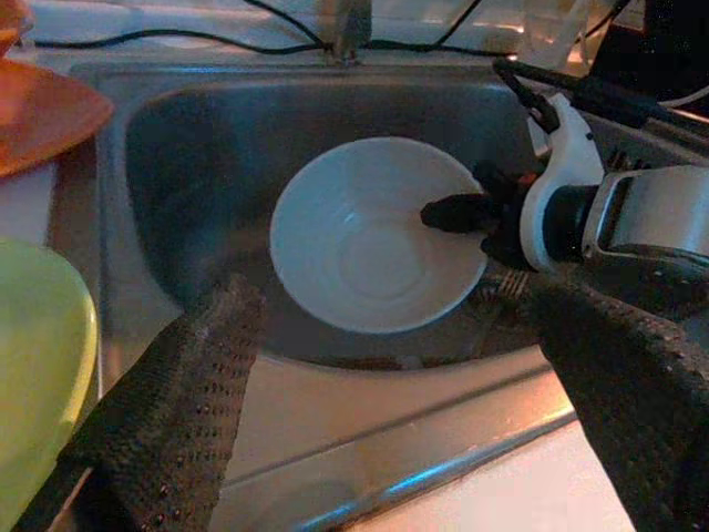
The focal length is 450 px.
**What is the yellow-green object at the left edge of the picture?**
A dish, partly out of view

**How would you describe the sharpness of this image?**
Somewhat soft and grainy

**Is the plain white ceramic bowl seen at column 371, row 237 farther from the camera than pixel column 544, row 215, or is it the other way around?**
plain white ceramic bowl seen at column 371, row 237

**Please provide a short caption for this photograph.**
Robotic gripper reaching into a white bowl in a sink

